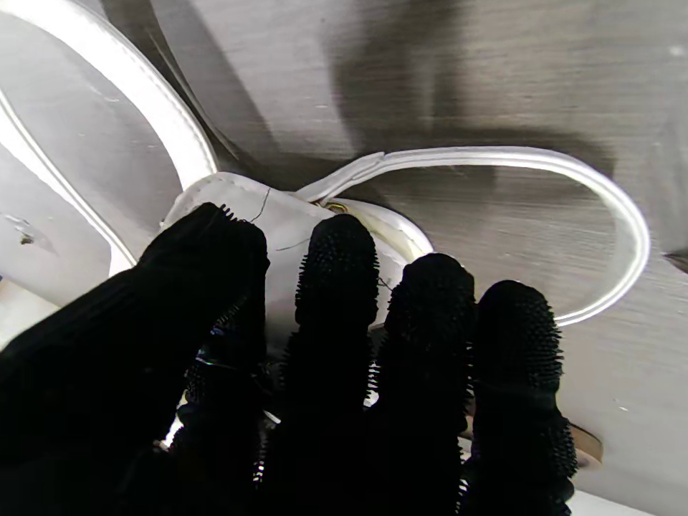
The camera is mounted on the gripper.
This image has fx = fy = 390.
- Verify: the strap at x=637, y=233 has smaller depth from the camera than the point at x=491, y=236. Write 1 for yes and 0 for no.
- 1
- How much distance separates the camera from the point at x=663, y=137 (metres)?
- about 0.096 m
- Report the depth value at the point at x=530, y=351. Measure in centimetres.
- about 9.5 cm
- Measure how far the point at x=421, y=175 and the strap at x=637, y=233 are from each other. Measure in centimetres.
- about 6.4 cm
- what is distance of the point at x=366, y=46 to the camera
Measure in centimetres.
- about 10.1 cm
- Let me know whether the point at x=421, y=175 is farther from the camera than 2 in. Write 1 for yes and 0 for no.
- 1
